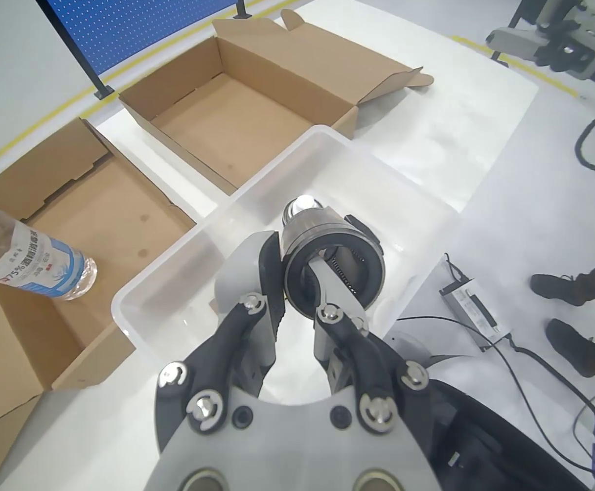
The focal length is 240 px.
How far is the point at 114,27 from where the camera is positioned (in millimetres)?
1544

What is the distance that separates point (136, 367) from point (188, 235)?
0.182 metres

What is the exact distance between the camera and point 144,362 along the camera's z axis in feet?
0.870

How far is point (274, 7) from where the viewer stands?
7.039 feet

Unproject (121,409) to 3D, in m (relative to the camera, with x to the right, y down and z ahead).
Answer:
(-0.201, 0.187, 0.243)

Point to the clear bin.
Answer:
(354, 150)

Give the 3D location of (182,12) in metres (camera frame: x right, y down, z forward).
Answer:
(-0.944, -1.923, 1.807)

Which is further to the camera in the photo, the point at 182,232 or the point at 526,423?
the point at 526,423

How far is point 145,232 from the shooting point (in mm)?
328

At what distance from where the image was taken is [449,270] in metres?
1.051

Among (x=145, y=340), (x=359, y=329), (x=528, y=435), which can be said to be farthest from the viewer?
(x=528, y=435)

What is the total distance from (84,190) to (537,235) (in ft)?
5.721

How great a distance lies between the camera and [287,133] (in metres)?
0.405

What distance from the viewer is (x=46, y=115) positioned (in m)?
1.557

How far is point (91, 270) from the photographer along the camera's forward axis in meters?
0.287

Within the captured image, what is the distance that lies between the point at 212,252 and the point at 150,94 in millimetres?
335

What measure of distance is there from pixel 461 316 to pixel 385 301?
2.914 feet

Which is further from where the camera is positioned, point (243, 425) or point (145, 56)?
point (145, 56)
